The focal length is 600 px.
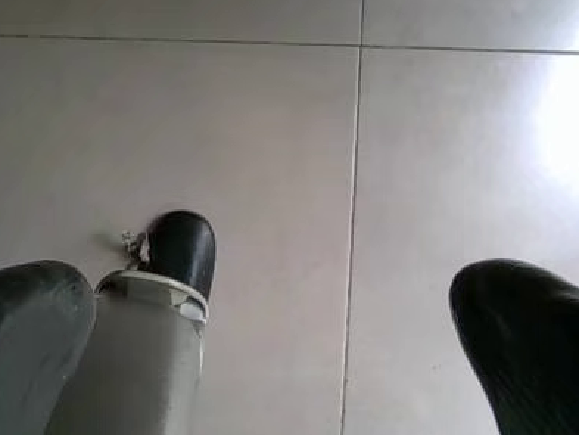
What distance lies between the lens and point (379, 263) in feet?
2.149

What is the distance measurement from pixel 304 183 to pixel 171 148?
144 mm

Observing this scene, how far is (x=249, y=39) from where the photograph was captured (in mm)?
617

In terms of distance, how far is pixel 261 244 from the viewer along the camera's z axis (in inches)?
25.15

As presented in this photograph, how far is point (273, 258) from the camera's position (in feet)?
2.105

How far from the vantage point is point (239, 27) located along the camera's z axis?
24.20 inches

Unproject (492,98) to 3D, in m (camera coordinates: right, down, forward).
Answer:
(0.211, -0.124, 0.650)

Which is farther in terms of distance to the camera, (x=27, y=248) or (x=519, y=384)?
(x=27, y=248)

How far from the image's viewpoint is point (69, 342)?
0.310 ft

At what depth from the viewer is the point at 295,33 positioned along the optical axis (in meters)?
0.621

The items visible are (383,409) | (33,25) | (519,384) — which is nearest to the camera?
(519,384)

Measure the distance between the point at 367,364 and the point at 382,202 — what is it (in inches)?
7.02

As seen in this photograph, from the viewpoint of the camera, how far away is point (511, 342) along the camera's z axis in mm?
87

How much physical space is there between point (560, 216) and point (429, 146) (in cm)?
16.1

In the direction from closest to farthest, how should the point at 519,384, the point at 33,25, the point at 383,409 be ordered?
the point at 519,384
the point at 33,25
the point at 383,409

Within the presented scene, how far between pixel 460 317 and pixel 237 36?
555mm

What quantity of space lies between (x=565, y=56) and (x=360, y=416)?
0.440 metres

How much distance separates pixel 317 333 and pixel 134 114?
0.305m

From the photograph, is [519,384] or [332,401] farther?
[332,401]

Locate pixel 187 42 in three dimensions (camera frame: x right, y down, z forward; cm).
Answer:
(-10.5, -18.0, 61.0)

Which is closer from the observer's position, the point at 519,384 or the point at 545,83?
the point at 519,384

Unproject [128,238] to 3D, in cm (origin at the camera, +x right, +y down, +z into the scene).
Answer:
(-17.1, 2.2, 62.3)

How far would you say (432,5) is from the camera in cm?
63.3
